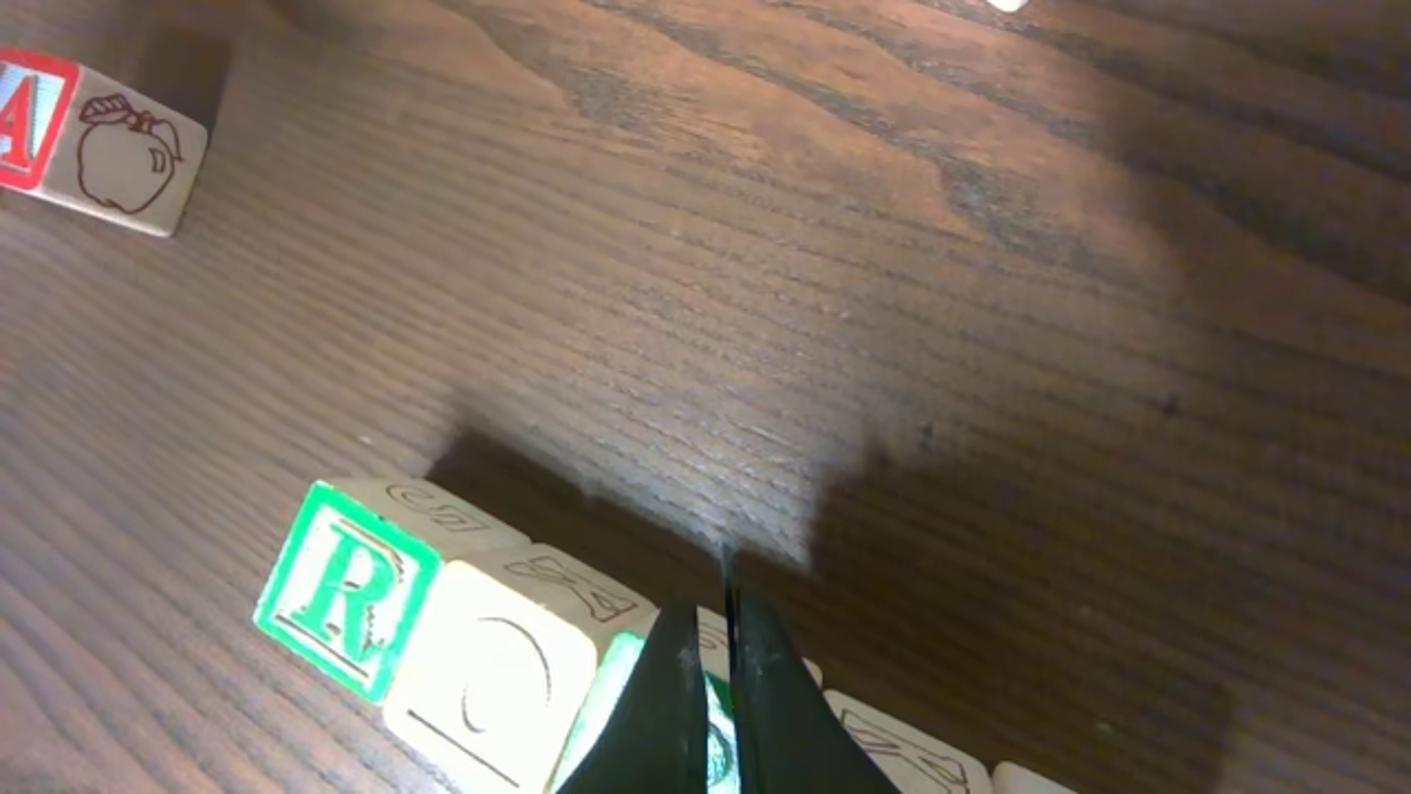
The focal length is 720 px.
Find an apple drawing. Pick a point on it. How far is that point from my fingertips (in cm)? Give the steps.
Where the fingertips would meet: at (697, 656), depth ≈ 9.5 cm
Apple drawing: at (128, 144), depth ≈ 16.3 cm
Ahead = object depth − fingertip depth = 16.3 − 9.5 = 6.8 cm
Right of the fingertips ≈ -13.1 cm
Down from the fingertips ≈ -9.2 cm
Total distance = √(ahead² + right² + down²) = √(6.8² + (-13.1)² + (-9.2)²) = 17.4 cm
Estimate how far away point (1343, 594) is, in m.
0.107
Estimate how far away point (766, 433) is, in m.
0.134
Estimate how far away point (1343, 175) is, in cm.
11.4
